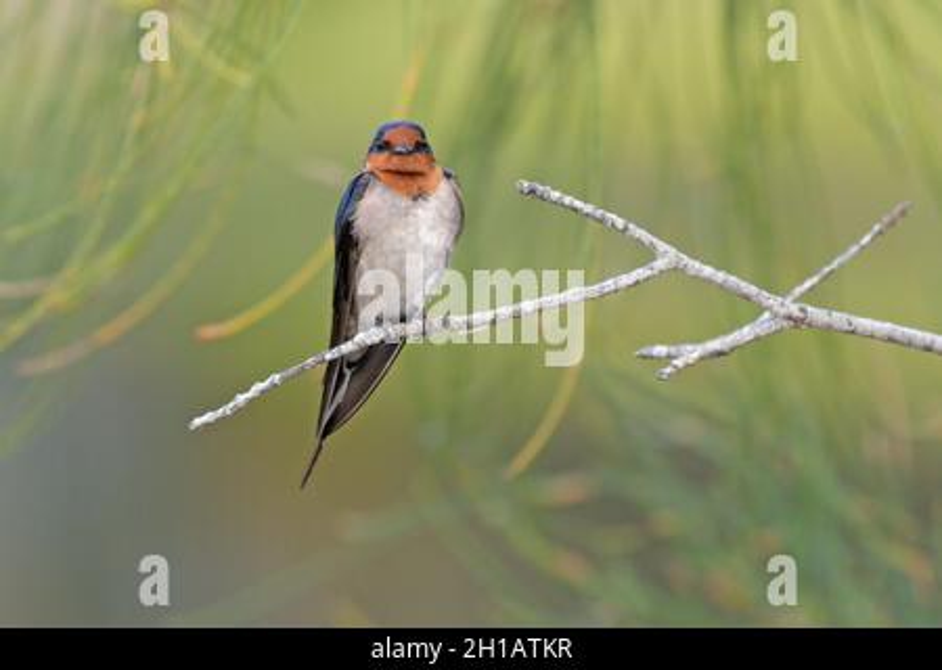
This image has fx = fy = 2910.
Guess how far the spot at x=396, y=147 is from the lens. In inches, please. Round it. 49
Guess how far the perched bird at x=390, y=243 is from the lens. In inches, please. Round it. 50
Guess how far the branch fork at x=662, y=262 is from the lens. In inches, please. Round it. 36
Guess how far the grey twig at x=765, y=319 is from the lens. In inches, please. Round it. 36
